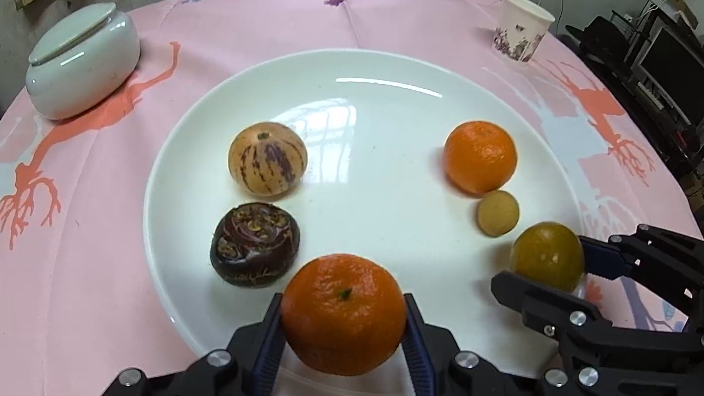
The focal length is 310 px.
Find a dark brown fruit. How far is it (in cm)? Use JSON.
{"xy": [256, 241], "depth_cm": 13.2}
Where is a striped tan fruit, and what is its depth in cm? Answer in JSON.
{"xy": [267, 159], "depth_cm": 14.5}
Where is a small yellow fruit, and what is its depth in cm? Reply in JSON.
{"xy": [497, 212], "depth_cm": 15.8}
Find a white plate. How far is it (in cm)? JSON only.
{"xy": [373, 118], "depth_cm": 21.4}
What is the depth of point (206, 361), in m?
0.073
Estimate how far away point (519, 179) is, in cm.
19.5
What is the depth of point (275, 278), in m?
0.137
